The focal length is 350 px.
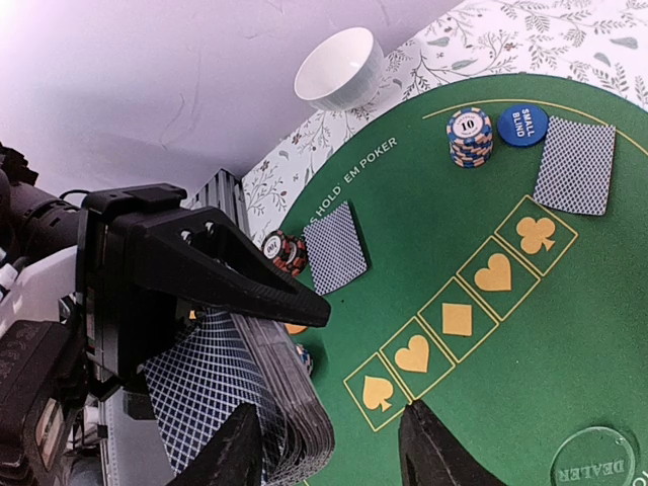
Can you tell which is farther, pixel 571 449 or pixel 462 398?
pixel 462 398

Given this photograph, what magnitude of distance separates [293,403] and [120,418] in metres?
0.681

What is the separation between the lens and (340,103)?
0.370 metres

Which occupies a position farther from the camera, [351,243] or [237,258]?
[351,243]

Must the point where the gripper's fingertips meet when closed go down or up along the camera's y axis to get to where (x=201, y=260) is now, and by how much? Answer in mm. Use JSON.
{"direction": "up", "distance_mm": 45}

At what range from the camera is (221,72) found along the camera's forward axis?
0.444 meters

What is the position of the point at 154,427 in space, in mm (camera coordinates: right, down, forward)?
(-277, 303, 456)

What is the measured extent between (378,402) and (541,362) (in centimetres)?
13.5

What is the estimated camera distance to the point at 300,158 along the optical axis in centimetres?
44.8

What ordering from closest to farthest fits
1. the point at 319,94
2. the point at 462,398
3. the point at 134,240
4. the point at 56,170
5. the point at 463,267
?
the point at 134,240
the point at 462,398
the point at 463,267
the point at 319,94
the point at 56,170

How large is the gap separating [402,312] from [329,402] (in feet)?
0.351

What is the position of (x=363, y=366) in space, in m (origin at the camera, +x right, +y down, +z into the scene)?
(0.033, 0.108, 0.285)

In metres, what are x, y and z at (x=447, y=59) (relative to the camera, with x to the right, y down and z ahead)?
(0.142, -0.212, 0.349)

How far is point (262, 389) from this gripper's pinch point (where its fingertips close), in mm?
22

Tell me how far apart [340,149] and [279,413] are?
0.353m

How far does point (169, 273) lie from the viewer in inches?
4.39

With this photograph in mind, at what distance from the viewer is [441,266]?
0.896 ft

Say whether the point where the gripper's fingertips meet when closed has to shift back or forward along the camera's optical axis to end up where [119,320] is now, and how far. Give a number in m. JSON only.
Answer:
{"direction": "forward", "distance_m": 0.022}

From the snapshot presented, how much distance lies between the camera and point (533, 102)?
0.263 meters

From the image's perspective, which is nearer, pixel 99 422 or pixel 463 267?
pixel 463 267

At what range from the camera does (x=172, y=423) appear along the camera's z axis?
11.0 cm

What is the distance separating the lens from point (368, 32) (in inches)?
13.78

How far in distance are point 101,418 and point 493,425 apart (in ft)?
2.629

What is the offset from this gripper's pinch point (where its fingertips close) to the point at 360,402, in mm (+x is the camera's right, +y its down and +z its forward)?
(29, 86, 180)

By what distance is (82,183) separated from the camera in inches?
19.91

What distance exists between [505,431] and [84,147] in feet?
2.133

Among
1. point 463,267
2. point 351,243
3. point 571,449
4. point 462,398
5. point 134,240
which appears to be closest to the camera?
point 134,240
